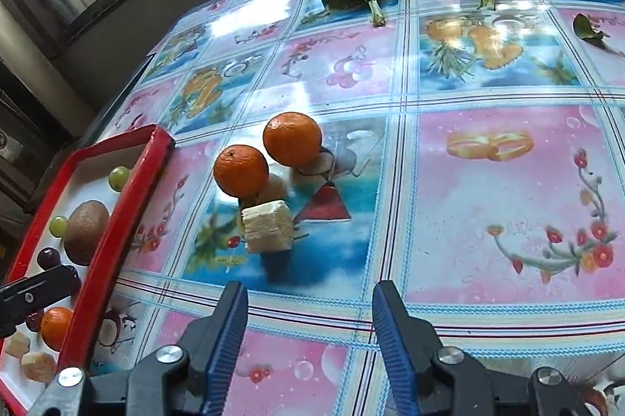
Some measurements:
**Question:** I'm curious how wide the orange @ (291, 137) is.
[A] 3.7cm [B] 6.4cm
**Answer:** A

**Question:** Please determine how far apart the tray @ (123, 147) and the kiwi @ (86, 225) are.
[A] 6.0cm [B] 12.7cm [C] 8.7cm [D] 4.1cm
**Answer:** B

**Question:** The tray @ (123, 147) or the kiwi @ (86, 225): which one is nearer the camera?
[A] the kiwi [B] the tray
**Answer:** A

